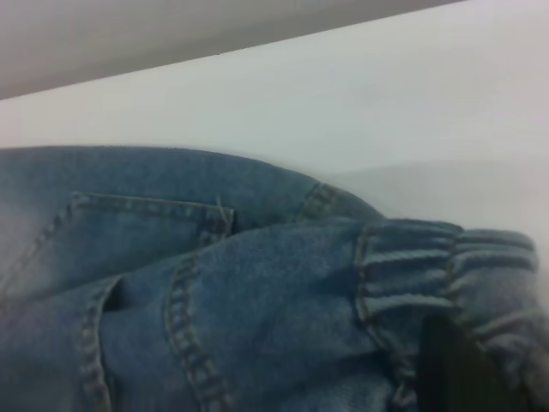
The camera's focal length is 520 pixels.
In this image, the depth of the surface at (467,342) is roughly 0.106 m.
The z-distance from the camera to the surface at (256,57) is 0.277 m.
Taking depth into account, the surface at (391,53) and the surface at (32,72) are 0.269 m apart.
